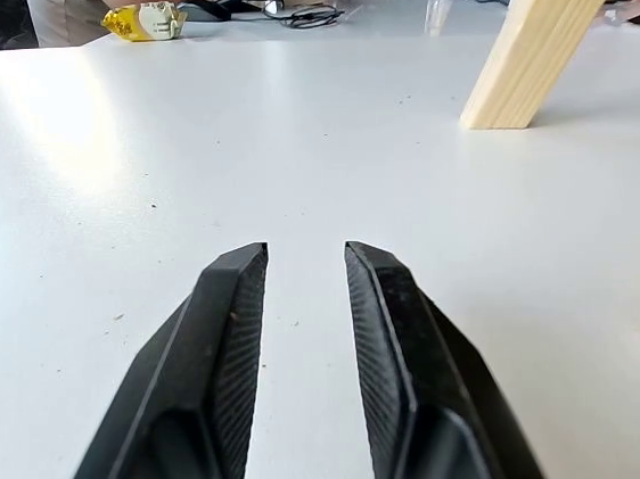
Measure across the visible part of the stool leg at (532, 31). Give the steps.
True size ≈ 3.9 cm
Endpoints: (506, 18), (574, 52)
Size in the image = sqrt((574 - 506)^2 + (52 - 18)^2) = 76 px
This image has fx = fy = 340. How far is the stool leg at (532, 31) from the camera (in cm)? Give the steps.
Depth = focal length * true size / size in the image = 340 * 3.9 / 76 = 17.4 cm
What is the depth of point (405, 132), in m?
0.22
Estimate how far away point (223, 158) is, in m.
0.21
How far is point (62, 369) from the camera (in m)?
0.11
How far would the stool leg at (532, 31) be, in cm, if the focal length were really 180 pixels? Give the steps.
Depth = focal length * true size / size in the image = 180 * 3.9 / 76 = 9.2 cm
